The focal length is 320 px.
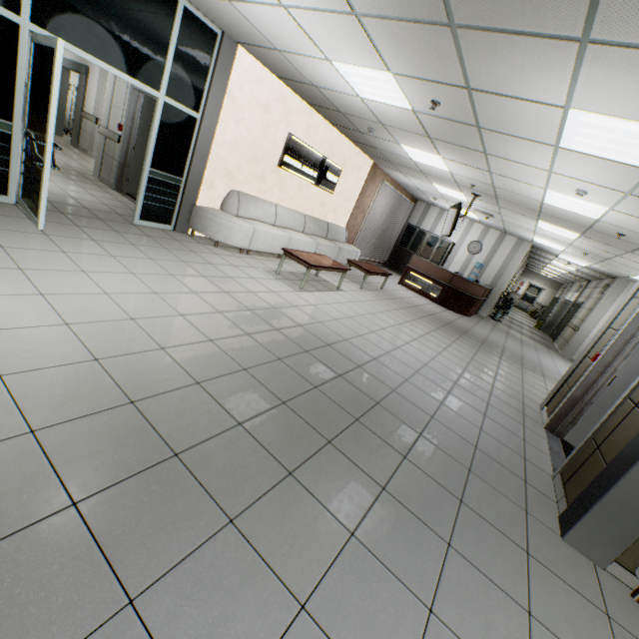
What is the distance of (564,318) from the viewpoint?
16.2m

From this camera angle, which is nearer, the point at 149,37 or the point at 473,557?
the point at 473,557

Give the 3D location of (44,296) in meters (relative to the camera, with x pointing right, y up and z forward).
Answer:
(-2.32, 0.20, 2.70)

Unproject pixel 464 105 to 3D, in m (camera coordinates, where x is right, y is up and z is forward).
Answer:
(1.79, 2.64, 3.94)

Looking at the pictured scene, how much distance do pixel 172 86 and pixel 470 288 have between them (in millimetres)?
9773

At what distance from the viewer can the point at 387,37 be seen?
3.25 metres

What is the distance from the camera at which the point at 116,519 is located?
1.44 meters

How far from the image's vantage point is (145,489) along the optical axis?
1.61 meters

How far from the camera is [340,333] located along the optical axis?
4.73m

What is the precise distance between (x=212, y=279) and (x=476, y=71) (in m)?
3.92

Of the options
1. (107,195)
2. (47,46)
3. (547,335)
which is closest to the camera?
(47,46)

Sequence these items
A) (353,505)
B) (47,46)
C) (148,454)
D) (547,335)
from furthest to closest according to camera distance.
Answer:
(547,335), (47,46), (353,505), (148,454)

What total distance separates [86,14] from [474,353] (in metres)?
8.21

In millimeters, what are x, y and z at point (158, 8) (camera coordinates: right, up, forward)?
(-2192, 4228, 4344)

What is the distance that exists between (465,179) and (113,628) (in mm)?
8579

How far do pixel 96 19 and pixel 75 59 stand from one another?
888cm

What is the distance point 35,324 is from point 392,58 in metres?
4.36

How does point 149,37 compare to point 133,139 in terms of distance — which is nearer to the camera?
point 149,37

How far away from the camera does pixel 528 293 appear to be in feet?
90.9

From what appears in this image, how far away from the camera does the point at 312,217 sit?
8930 millimetres

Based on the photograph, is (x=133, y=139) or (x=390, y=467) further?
(x=133, y=139)

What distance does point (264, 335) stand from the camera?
12.0ft

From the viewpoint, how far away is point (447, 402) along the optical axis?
13.3 ft
